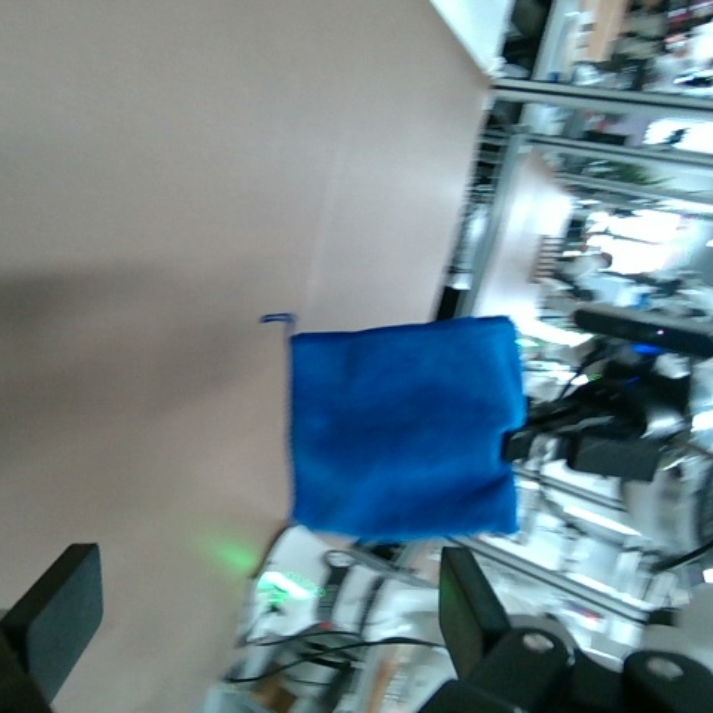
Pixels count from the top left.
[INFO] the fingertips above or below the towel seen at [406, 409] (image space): Below.
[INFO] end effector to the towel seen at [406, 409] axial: 25 cm.
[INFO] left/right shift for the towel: Right by 8 cm.
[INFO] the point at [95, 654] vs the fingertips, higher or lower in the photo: Lower.
